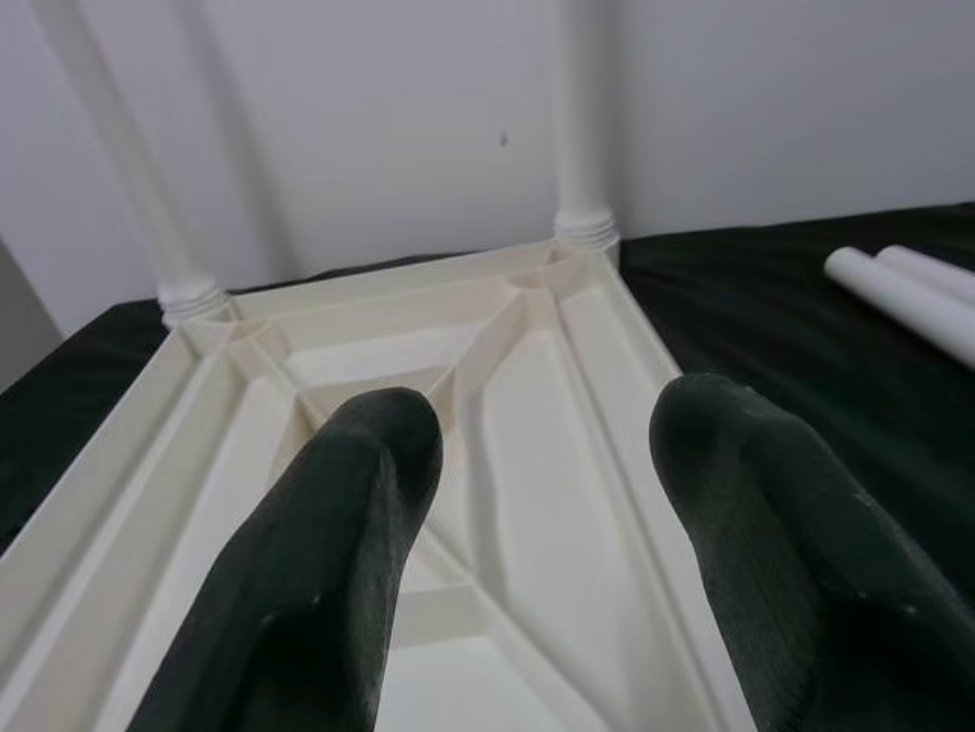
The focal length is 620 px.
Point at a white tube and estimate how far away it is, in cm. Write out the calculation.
Position in the image: (936, 316)
Opposite edges: (897, 319), (919, 284)
Span in pixels = sqrt((919 - 897)**2 + (319 - 284)**2) = 41 px
Actual span ~ 2.6 cm
Distance from the camera = focal length * actual span / span in pixels = 620 * 2.6 / 41 = 39.3 cm
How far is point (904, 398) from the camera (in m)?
0.343
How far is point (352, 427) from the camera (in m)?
0.082
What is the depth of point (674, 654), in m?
0.233
